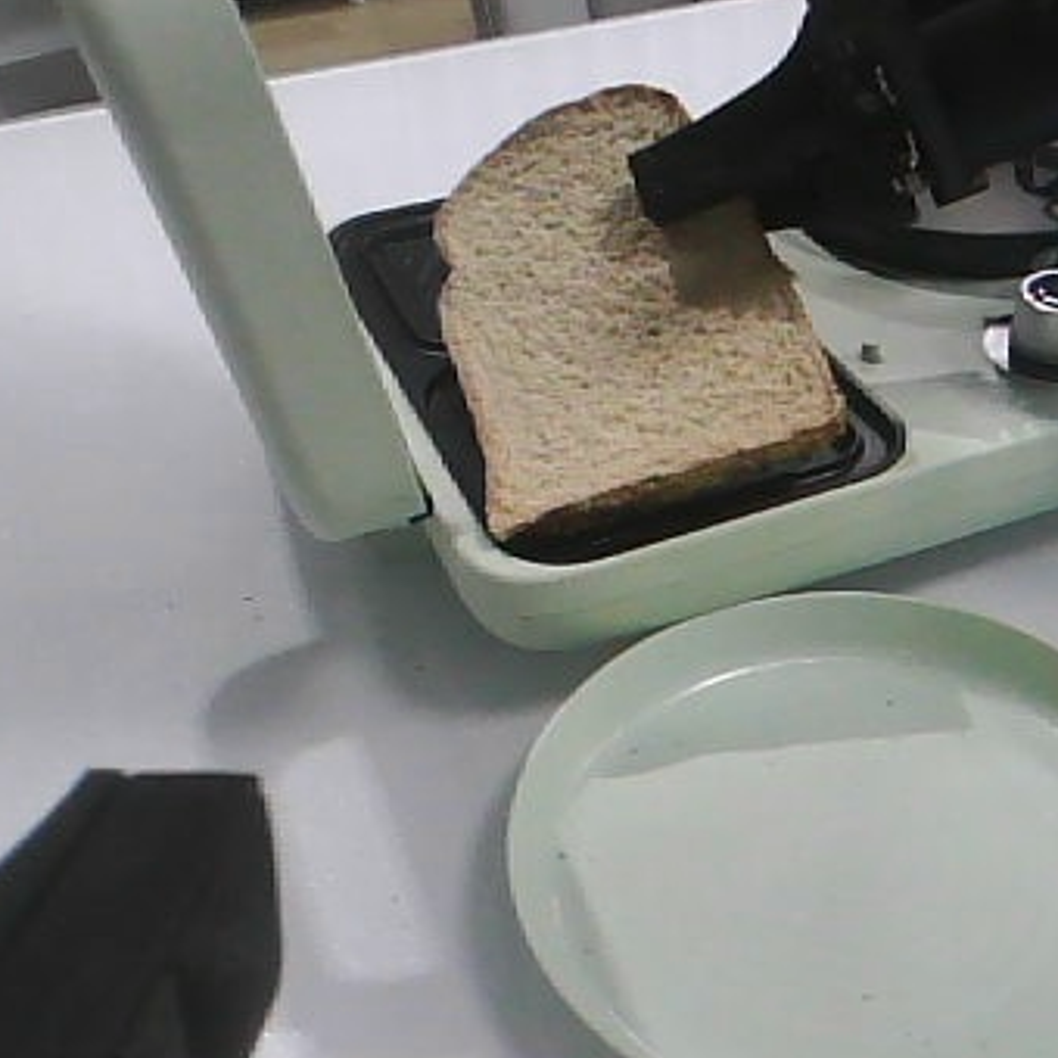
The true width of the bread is 4.0 inches.
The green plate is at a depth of 16.5 inches.
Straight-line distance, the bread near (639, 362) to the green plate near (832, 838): 5.9 inches.
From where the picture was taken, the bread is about 17.8 inches away.
